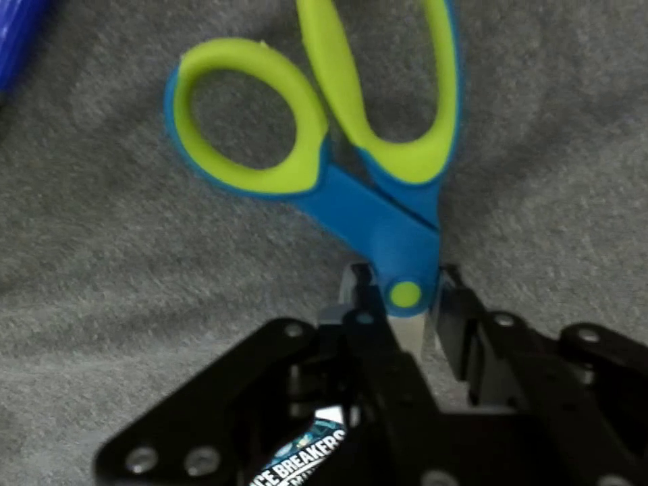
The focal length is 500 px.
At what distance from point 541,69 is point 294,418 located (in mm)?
154

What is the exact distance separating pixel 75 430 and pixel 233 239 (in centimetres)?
13.4

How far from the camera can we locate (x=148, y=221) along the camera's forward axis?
0.20m

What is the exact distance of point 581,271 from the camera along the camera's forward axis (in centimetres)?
22.6

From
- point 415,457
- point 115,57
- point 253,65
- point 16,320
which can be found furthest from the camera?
point 16,320

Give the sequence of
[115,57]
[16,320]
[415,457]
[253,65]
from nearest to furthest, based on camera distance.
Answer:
[415,457] < [253,65] < [115,57] < [16,320]

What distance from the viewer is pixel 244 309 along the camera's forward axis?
22.2 centimetres

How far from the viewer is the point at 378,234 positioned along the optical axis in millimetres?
153

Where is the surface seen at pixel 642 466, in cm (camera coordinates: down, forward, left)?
(3.3, 7.3, -4.7)

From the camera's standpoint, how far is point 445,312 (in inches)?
6.17

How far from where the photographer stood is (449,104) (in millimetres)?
145

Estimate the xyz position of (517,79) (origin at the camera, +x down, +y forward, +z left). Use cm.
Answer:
(-6.1, 18.7, -7.3)

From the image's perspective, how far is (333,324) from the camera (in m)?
0.13

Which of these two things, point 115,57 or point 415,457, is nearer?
point 415,457

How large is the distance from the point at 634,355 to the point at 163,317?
0.18 metres

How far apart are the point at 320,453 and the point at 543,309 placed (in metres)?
0.13

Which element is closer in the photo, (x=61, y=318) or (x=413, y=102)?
(x=413, y=102)

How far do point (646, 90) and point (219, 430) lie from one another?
0.20 m

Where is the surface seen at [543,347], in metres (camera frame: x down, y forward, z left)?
(0.025, 0.120, -0.053)

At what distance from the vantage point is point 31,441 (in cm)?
24.6

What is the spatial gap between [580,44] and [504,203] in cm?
6.4

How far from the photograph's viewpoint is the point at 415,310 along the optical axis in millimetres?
166

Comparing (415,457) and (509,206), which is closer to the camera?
(415,457)
